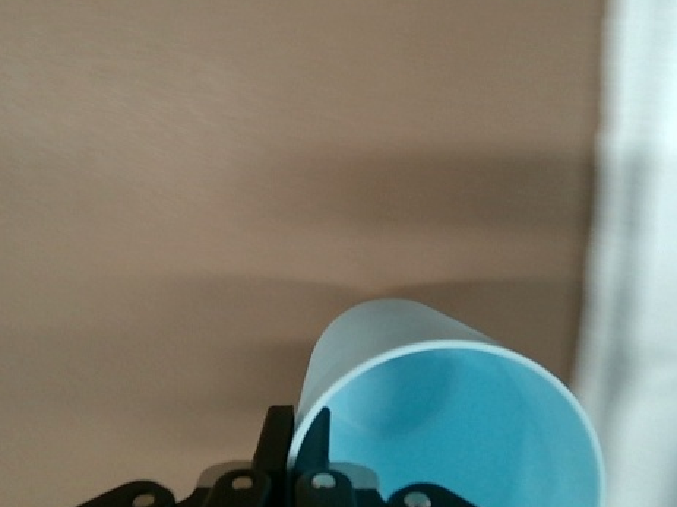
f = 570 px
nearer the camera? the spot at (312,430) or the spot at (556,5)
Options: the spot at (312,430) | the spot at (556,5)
the spot at (312,430)

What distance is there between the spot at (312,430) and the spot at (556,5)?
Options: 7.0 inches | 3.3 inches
7.0 inches

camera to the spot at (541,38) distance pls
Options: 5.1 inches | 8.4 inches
8.4 inches

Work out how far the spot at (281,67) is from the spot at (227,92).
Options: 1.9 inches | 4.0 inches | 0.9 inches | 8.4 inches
0.9 inches

